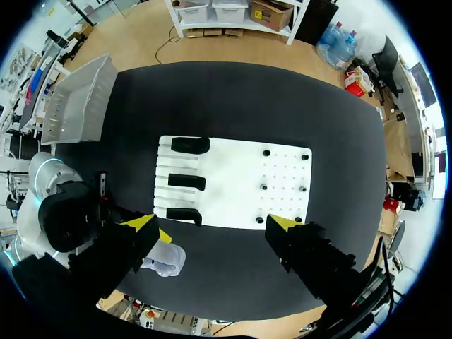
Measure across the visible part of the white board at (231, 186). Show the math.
True span: about 15.4 cm
Edge pixels: (228, 226), (236, 141)
Span in the image = sqrt((236 - 228)^2 + (226 - 141)^2) = 85 px
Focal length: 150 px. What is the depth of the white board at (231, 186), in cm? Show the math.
Distance from the camera = focal length * true span / span in the image = 150 * 15.4 / 85 = 27.2 cm
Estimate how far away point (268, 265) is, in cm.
24.8
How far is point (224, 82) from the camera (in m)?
0.28
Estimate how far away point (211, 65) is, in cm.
28.2
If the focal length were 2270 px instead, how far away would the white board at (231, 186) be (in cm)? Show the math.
Distance from the camera = focal length * true span / span in the image = 2270 * 15.4 / 85 = 411.3 cm
